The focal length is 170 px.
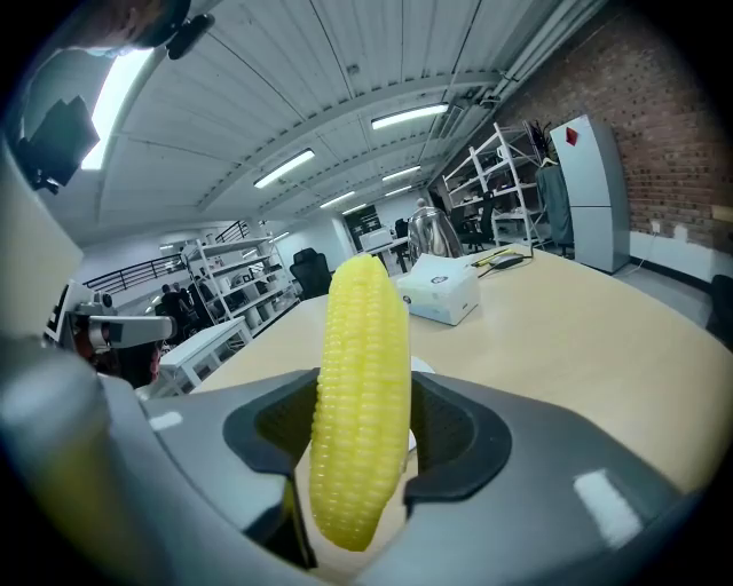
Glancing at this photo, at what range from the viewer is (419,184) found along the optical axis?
4767 mm

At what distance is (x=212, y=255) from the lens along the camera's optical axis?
2642mm

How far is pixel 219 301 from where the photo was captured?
280.6 centimetres

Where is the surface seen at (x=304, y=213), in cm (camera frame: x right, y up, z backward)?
(-200.5, 225.2, -501.1)

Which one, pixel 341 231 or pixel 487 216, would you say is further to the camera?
pixel 341 231

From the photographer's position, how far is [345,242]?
17.231 ft

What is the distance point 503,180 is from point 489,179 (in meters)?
0.327

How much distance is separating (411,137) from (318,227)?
3501 millimetres

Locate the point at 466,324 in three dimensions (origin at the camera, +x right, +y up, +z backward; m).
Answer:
(0.165, -0.066, -0.264)

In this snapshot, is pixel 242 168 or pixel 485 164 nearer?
pixel 242 168

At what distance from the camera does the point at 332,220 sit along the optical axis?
4.949m

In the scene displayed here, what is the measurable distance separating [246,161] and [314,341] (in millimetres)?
3128

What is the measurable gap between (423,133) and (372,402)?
184.82 inches

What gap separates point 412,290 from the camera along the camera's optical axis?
317 millimetres

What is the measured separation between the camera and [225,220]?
3092 millimetres

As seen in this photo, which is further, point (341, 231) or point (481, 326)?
point (341, 231)

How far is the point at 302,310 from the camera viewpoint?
2.317ft

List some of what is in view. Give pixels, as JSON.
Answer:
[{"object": "corn cob", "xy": [359, 413]}]
